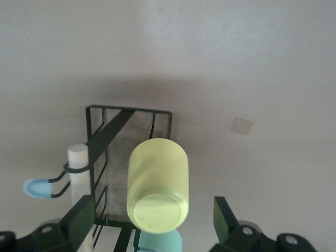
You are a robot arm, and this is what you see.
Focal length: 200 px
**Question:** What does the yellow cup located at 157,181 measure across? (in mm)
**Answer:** 65 millimetres.

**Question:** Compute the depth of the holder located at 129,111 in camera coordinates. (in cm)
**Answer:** 30.1 centimetres.

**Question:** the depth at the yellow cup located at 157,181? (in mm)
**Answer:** 199 millimetres.

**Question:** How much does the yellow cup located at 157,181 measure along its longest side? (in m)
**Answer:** 0.103 metres.

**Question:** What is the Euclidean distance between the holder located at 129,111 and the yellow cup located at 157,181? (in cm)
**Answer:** 13.6 centimetres.

